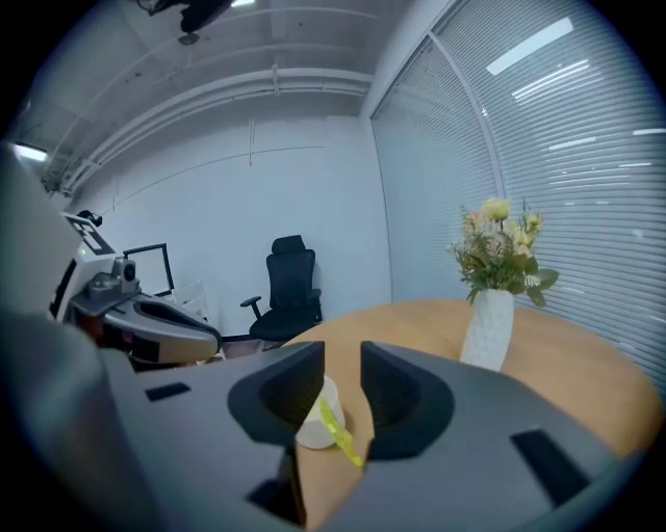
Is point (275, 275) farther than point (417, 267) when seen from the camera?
Yes

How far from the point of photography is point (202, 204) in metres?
1.393

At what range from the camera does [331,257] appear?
173.2cm

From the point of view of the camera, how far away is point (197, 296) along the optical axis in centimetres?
108.5

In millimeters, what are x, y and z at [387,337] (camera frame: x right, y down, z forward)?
(154, 218, 430)

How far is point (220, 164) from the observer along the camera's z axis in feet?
4.499

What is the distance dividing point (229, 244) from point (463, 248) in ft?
6.217

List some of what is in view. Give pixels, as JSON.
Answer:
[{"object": "stick", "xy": [340, 435]}, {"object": "cup", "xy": [315, 420]}]

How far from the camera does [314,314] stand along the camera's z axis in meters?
1.341

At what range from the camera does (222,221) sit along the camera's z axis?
4.822 ft

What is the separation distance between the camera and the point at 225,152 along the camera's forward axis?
1.360m

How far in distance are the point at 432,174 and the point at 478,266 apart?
40.08 inches

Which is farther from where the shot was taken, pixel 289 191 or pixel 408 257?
pixel 289 191

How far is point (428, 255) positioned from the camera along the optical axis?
3.462ft

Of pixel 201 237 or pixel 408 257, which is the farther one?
pixel 201 237

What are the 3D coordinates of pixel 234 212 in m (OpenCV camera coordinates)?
(-1.089, -0.558, 1.485)

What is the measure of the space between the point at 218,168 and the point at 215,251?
0.955 meters

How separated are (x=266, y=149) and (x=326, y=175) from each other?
0.750 meters
